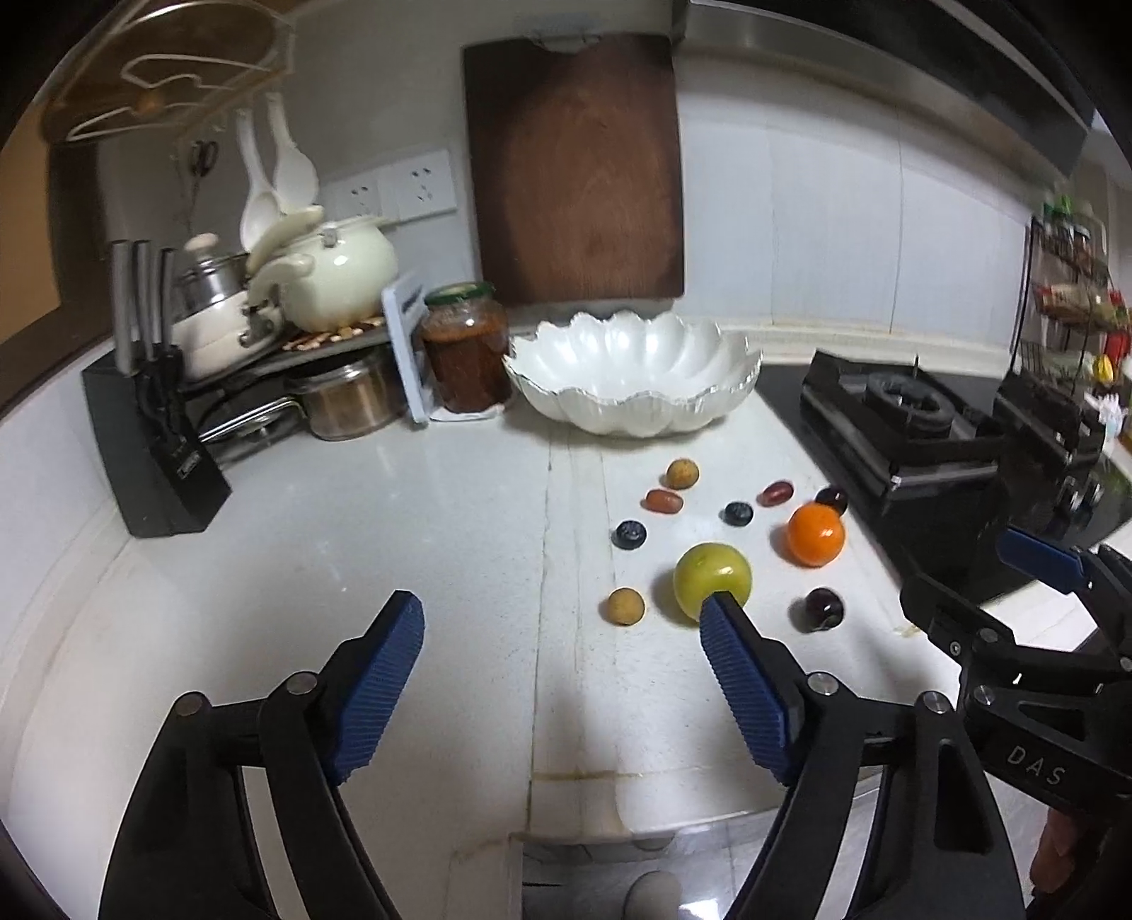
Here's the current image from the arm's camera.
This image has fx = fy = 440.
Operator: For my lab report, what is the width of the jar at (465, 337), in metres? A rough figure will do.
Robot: The jar at (465, 337): about 0.10 m.
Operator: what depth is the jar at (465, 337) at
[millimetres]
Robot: Estimated at 444 mm.
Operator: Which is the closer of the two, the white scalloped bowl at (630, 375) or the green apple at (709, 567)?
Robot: Going with the green apple.
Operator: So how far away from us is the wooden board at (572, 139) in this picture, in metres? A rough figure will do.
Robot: Depth: 0.42 m.
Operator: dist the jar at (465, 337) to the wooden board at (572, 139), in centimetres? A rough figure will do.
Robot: The distance is about 29 cm.
